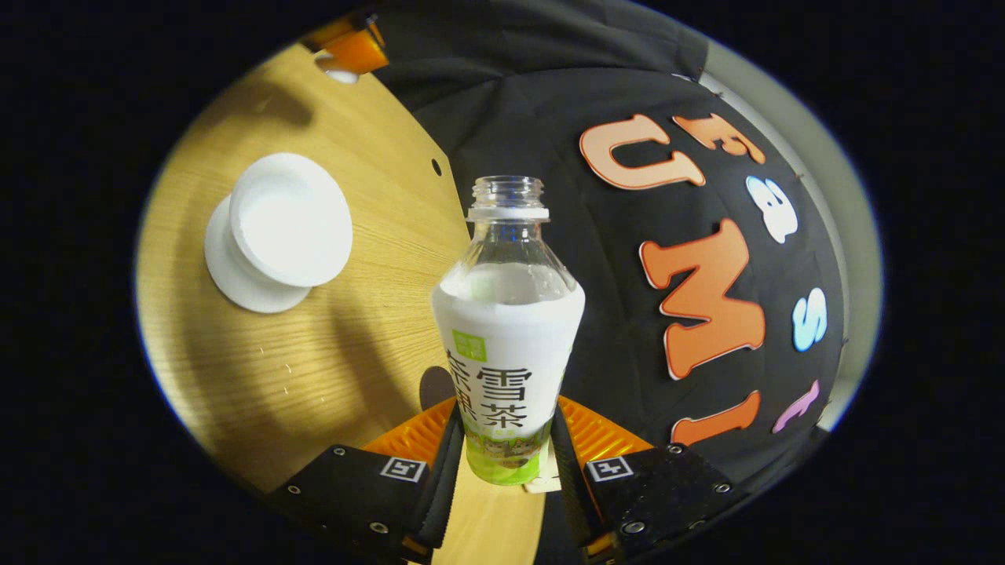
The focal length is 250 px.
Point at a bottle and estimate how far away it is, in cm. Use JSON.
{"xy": [507, 293], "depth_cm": 7.9}
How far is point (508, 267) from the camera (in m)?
0.084
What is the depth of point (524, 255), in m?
0.087
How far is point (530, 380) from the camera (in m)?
0.086
